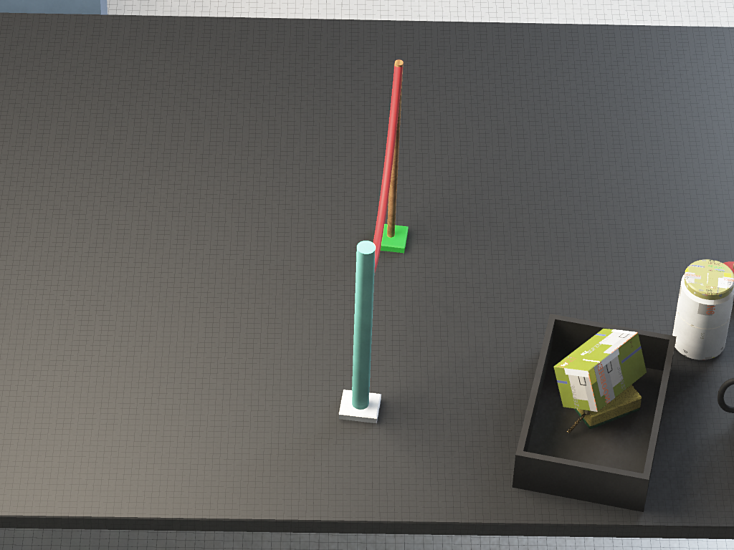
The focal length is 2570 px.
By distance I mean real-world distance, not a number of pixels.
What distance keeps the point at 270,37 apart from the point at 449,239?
0.593 m

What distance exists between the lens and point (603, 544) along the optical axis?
15.512 feet

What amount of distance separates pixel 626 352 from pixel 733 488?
262 mm

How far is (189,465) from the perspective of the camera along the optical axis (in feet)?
12.733

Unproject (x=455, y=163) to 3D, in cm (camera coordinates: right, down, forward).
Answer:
(15.0, -18.9, 437.1)

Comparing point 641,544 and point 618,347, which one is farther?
point 641,544

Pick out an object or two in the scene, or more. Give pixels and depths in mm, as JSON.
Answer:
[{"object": "jar", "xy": [704, 309], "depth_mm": 3977}]

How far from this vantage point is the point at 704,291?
3.960 m

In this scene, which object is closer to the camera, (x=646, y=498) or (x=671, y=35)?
(x=646, y=498)

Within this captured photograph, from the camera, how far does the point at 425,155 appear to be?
4.383 metres

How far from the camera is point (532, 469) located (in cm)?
383.0

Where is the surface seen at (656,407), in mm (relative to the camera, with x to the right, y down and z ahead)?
(437, 201, 3889)

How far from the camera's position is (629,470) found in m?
3.895

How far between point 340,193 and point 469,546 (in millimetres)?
788

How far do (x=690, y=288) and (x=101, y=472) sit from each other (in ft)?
3.104

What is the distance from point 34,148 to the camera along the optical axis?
14.334 feet

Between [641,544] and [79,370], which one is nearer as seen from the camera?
[79,370]

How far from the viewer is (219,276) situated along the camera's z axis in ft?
13.670
